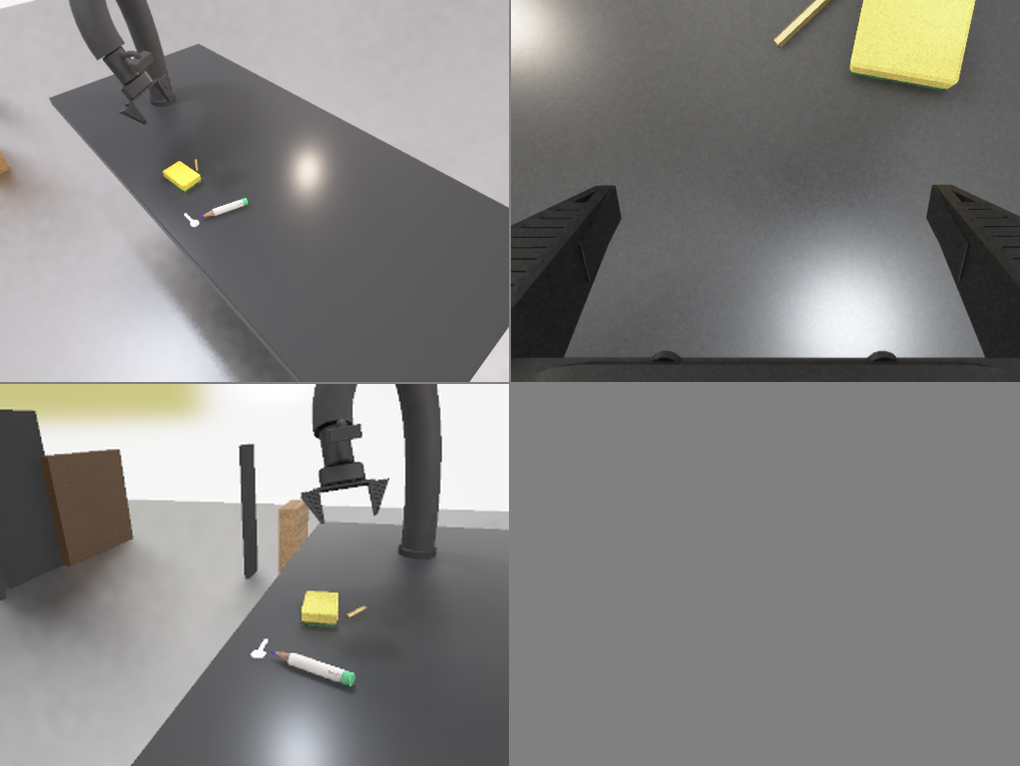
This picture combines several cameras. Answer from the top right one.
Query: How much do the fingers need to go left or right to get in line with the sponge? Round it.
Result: right 3 in
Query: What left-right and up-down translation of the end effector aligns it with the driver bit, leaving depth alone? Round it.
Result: right 1 in, up 1 in
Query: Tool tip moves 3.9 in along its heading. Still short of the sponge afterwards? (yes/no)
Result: yes
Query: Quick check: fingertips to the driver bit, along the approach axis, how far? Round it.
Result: 7 in
